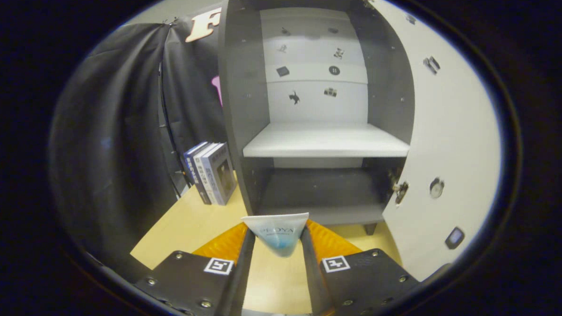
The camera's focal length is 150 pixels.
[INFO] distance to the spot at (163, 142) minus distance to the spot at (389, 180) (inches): 17.8
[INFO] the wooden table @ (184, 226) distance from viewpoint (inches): 18.6
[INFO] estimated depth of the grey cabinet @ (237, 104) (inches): 10.3
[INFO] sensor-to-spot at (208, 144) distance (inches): 24.2
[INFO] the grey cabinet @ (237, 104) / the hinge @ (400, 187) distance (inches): 15.0
